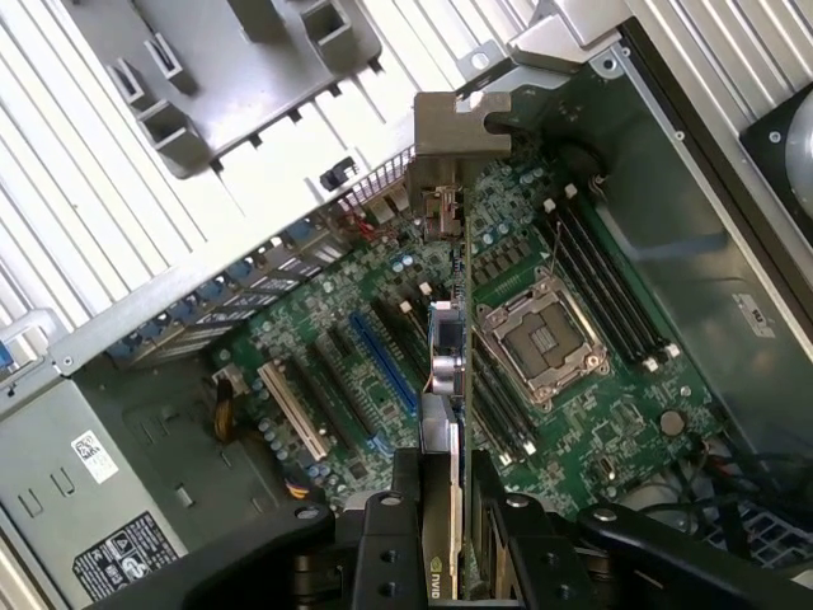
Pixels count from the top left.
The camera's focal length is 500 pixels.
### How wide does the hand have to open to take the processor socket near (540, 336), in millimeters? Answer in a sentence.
The true width of the processor socket near (540, 336) is 77 millimeters.

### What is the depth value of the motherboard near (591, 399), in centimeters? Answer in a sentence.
The camera sees the motherboard near (591, 399) at a depth of 40.1 centimeters.

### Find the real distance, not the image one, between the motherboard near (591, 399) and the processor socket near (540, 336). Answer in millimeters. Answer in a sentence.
The estimated distance from the processor socket near (540, 336) to the motherboard near (591, 399) is 66 millimeters.

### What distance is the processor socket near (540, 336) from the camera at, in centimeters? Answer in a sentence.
Measured from the camera, the processor socket near (540, 336) is 39.9 centimeters away.

